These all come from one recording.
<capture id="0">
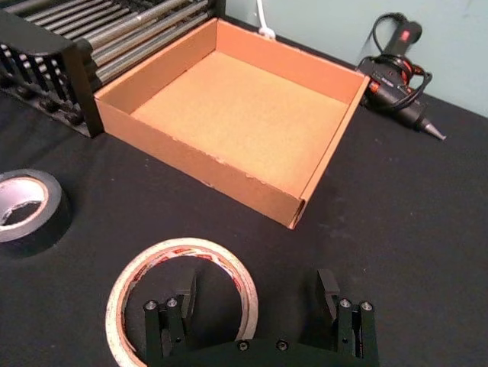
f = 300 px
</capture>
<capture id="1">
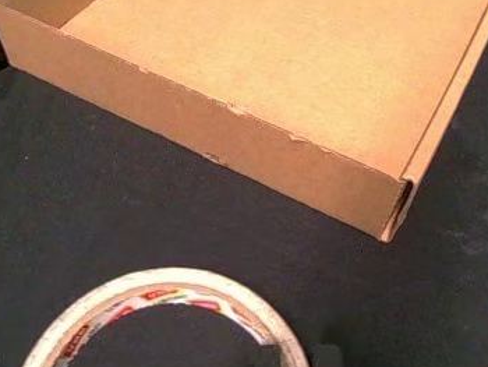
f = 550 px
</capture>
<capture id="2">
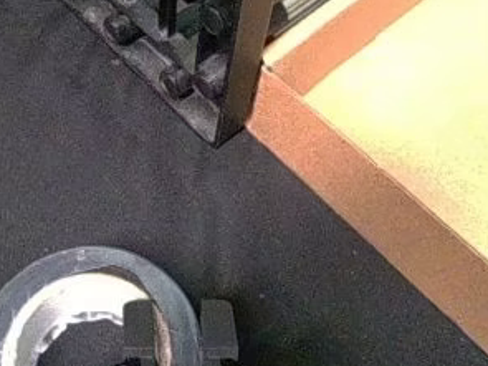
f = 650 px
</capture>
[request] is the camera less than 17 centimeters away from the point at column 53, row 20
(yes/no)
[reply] no
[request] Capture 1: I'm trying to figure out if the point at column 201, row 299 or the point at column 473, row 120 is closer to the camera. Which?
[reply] The point at column 201, row 299.
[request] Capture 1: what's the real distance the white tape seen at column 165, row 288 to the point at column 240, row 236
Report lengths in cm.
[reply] Roughly 3.7 centimeters in a straight line.
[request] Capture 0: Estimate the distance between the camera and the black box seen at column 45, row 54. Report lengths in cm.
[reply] It's roughly 20.1 centimeters from the lens.
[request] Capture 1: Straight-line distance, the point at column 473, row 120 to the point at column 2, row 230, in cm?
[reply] About 21.1 centimeters apart.
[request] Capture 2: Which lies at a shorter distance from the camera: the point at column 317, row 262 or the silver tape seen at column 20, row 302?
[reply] Going with the silver tape seen at column 20, row 302.
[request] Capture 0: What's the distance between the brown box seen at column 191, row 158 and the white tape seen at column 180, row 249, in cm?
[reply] I get 7.2 centimeters.
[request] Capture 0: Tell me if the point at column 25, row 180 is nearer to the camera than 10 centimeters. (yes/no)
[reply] no
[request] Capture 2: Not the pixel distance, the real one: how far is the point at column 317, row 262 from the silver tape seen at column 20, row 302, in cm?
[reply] Best guess: 9.0 centimeters.
